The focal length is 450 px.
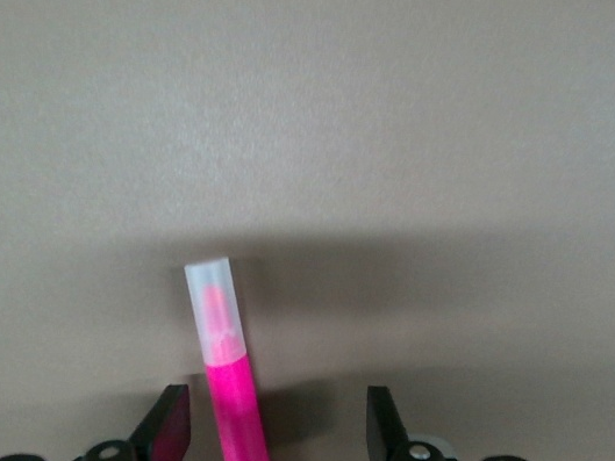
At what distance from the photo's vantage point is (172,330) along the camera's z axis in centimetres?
16.1

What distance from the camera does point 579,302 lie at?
0.168 m

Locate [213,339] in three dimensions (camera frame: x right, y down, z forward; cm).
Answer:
(-3.2, 3.7, 15.3)

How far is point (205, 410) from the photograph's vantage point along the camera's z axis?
0.536 ft

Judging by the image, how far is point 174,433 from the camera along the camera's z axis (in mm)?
139

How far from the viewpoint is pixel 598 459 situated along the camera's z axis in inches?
6.81

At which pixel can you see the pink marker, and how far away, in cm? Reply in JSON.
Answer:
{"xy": [230, 419], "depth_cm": 15.4}

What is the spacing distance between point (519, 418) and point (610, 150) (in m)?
0.106

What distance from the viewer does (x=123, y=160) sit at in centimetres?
15.6

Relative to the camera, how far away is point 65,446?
0.530 feet

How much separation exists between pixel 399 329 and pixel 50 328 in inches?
4.94

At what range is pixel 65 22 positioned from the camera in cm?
15.2

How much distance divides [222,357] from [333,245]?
0.055 metres

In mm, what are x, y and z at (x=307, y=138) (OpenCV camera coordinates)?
(0, -32, 159)

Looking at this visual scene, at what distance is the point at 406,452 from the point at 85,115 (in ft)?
0.477
